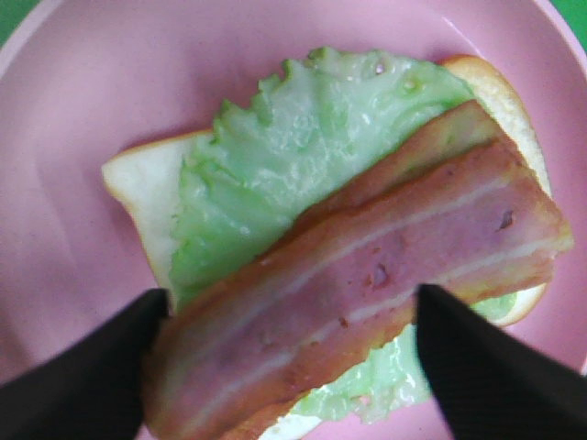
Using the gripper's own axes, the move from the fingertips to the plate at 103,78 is 5.4 centimetres left, 5.8 centimetres up and 3.6 centimetres forward.
